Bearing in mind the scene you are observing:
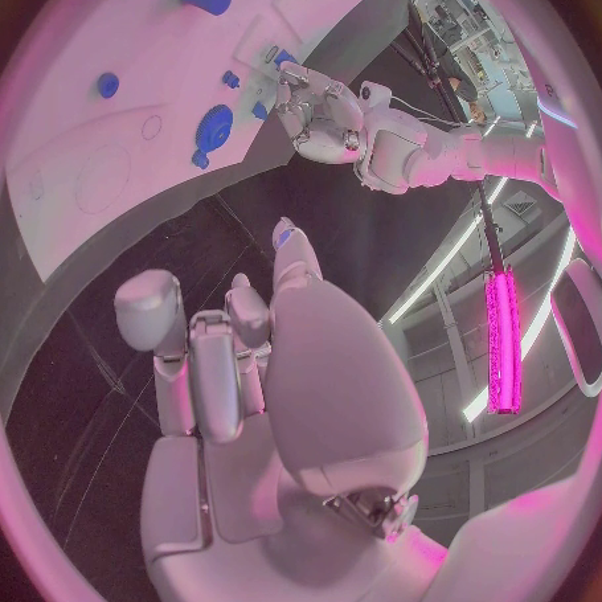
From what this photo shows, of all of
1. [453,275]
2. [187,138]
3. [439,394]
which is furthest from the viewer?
[453,275]

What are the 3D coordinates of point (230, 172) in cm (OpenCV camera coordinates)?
(-16.4, -24.3, 36.0)

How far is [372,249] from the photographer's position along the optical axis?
3.834 ft

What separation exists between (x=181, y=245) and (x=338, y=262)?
3.180 ft

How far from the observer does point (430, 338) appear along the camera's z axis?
2.488m

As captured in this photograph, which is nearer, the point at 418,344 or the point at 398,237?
the point at 398,237

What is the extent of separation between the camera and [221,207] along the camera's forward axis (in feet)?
2.980

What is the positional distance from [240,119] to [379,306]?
4.600ft

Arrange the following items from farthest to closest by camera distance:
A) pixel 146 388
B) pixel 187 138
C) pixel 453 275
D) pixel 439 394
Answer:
pixel 453 275, pixel 439 394, pixel 146 388, pixel 187 138

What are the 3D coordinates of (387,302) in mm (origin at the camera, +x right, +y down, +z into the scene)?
(703, 8, 1367)

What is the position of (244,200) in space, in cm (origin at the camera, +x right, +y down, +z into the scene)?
(-33.9, -48.4, 97.6)

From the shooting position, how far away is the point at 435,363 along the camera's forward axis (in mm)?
2346

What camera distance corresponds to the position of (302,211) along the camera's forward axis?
1.070 m

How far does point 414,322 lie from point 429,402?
1.123 metres

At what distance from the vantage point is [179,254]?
0.699 meters

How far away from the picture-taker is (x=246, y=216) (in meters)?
1.015

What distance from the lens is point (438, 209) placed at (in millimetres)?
994

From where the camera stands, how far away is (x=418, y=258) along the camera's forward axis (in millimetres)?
1173

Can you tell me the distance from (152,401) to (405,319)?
10.974ft

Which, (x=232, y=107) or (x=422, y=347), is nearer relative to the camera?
(x=232, y=107)

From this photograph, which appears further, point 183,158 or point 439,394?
point 439,394

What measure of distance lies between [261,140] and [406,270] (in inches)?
49.33

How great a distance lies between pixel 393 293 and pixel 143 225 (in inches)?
58.65
